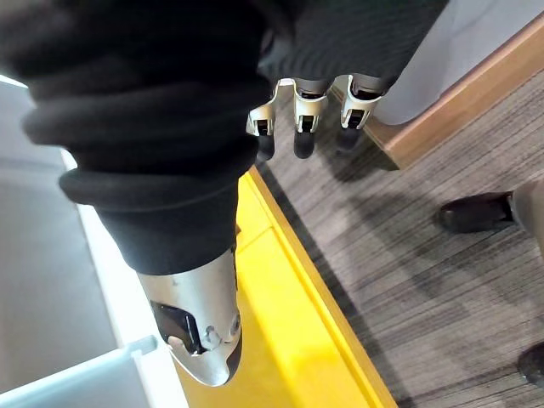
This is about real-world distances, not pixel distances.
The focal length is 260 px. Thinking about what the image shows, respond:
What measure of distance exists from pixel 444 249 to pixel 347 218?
8.15 inches

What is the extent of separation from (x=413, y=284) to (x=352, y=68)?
0.60m

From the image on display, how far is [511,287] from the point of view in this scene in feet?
1.55

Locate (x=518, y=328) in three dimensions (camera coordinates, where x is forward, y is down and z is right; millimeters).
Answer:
(466, 212, 462)

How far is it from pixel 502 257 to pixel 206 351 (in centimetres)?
61.6

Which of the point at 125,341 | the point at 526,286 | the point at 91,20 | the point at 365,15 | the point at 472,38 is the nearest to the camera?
the point at 91,20

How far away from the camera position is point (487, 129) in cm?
49.7

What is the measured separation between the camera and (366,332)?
61.3 centimetres

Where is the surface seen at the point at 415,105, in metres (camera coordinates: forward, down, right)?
(0.369, -0.153, 0.212)

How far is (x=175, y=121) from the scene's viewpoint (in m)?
0.05

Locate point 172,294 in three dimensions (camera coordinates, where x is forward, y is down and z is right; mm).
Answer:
(65, 20, -23)

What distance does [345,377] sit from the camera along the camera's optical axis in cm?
42.9

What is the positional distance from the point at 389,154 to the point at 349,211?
7.86 inches

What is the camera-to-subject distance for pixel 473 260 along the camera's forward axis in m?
0.51

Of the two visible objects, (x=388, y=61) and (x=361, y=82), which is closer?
(x=388, y=61)

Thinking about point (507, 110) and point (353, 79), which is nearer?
point (353, 79)

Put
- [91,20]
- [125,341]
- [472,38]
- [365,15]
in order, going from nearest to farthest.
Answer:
[91,20], [365,15], [472,38], [125,341]

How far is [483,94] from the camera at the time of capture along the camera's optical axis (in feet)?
1.40

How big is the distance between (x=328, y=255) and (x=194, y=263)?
2.096ft

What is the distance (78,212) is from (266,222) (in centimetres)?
102.0

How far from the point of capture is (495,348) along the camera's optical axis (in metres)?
0.48

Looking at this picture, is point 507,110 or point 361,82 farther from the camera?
point 507,110

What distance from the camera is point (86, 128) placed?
1.79 inches
